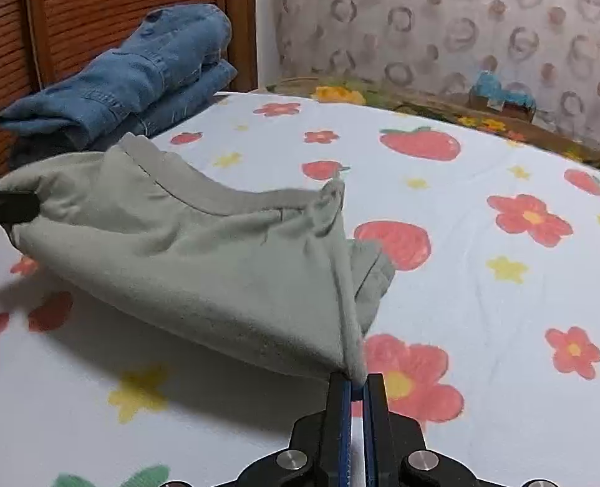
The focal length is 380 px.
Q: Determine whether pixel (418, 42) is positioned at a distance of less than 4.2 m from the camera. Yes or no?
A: yes
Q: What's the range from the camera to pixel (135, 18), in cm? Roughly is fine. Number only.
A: 91
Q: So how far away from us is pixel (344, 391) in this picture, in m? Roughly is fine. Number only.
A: 0.11
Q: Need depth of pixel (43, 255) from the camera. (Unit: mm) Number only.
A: 174
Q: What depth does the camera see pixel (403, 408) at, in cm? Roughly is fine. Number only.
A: 15
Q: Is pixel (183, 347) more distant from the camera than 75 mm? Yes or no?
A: yes
